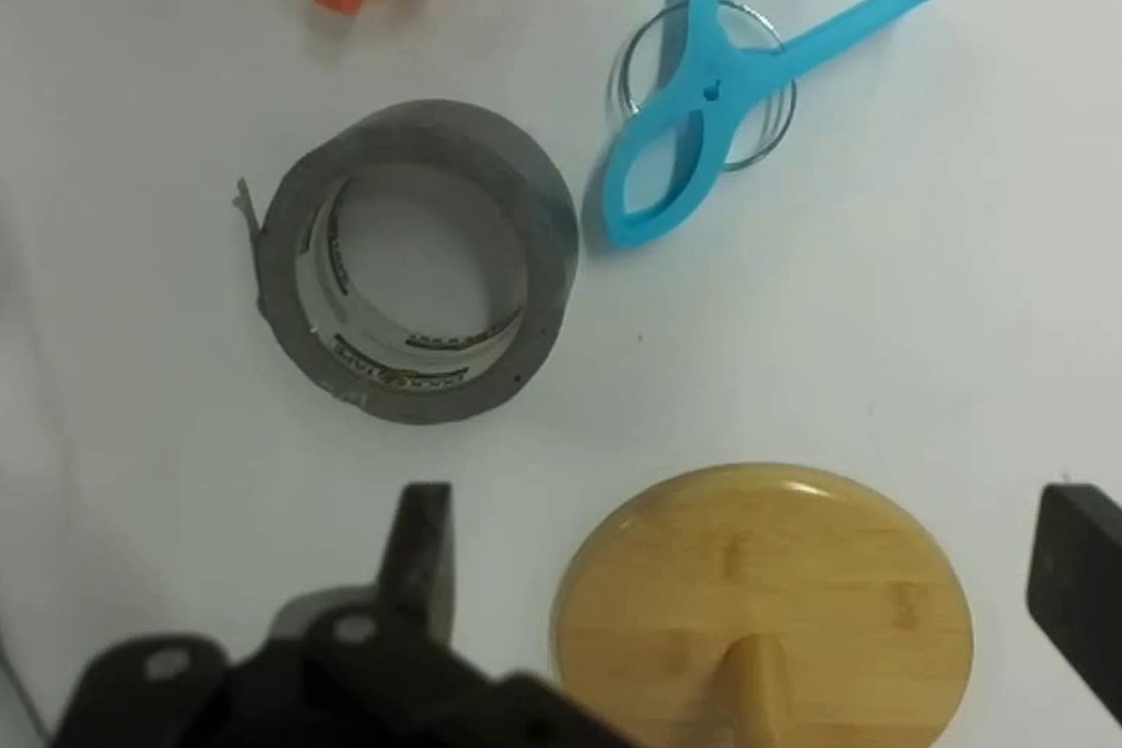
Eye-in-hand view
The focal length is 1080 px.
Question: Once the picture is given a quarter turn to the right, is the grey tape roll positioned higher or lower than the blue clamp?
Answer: Higher.

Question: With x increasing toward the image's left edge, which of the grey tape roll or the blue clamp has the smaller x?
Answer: The blue clamp.

